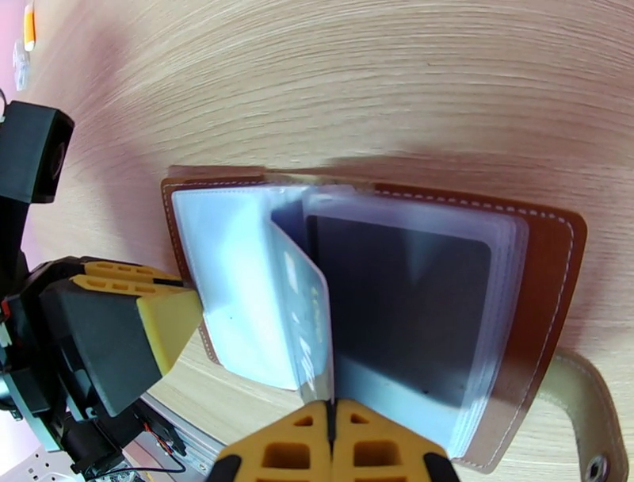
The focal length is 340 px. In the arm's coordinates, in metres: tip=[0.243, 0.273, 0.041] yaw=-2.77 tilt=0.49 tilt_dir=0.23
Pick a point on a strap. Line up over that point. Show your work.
Strap: at (578, 396)
Spot straight below the gripper: (369, 361)
Offset right in the picture: about 0.082 m
Offset up in the picture: about -0.003 m
Picture right, in the arm's axes = (cos(yaw), sin(yaw)) = (cos(-2.77), sin(-2.77)) = (-0.932, -0.363)
Picture up, in the arm's axes = (-sin(yaw), cos(yaw)) = (0.363, -0.932)
Move = offset right * picture right + offset up * picture up = 0.082 * (-0.932, -0.363) + (-0.003) * (0.363, -0.932) = (-0.078, -0.027) m
Target = tip + move = (0.243, 0.273) + (-0.078, -0.027) = (0.165, 0.246) m
Distance to move = sqrt((-0.078)^2 + (-0.027)^2) = 0.083 m
Lined up to begin with (within 0.02 m)? 0.083 >= 0.02, so no
